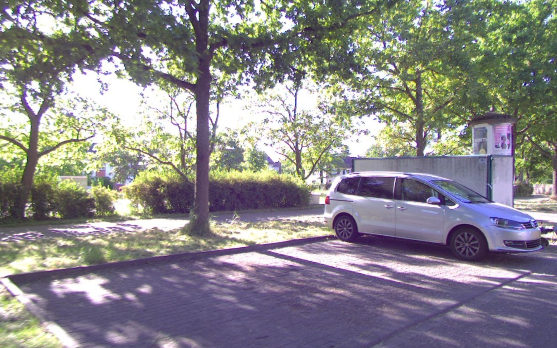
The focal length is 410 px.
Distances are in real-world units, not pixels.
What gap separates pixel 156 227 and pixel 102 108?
5584mm

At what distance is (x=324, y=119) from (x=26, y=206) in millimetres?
15345

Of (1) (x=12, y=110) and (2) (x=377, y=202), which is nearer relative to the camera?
(2) (x=377, y=202)

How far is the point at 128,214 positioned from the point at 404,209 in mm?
12019

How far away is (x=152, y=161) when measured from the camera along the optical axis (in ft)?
62.4

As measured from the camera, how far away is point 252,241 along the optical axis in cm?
920

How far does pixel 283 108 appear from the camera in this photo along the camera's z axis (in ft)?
82.9

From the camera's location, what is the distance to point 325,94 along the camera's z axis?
62.4ft

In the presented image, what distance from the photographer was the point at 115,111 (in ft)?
55.5

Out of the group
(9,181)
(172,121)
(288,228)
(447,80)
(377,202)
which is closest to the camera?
(377,202)

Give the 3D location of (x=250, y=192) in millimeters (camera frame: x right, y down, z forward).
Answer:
(-1479, 944, 21373)

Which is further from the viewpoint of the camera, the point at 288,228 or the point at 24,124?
the point at 24,124

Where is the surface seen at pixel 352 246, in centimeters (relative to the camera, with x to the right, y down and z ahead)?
(166, 158, 943)

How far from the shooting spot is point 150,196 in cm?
1786

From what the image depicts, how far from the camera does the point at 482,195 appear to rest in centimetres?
969

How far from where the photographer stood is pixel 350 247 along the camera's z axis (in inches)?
368

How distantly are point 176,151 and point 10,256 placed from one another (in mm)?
13719

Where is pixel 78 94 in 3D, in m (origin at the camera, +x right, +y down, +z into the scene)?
(-7.61, -2.93, 15.02)

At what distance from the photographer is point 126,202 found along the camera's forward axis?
1830 cm

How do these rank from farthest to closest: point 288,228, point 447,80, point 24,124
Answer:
point 447,80 → point 24,124 → point 288,228

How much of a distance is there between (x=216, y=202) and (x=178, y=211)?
7.11 ft

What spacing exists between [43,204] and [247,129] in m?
11.8

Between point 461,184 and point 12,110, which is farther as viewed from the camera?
point 12,110
